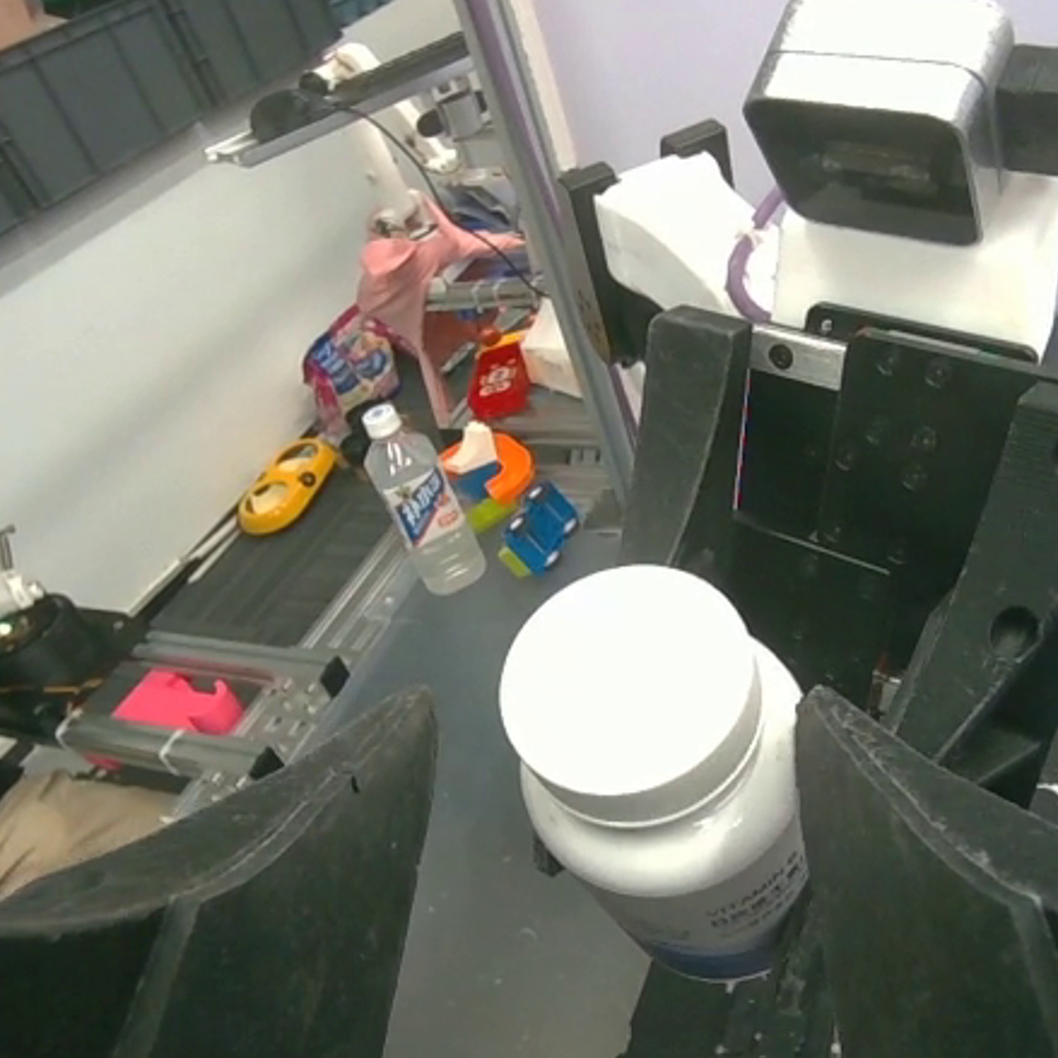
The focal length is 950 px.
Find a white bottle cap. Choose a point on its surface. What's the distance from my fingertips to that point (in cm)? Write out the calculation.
Where the fingertips would meet: pixel (613, 706), depth ≈ 14.9 cm
White bottle cap: pixel (630, 690), depth ≈ 13.9 cm
Ahead = object depth - fingertip depth = 13.9 - 14.9 = -1.0 cm
Right of the fingertips ≈ 0.3 cm
Down from the fingertips ≈ -0.4 cm
Straight-line distance = √(ahead² + right² + down²) = √((-1.0)² + 0.3² + (-0.4)²) = 1.1 cm
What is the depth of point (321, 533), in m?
2.599
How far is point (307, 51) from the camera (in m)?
2.742
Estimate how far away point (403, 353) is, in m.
2.898
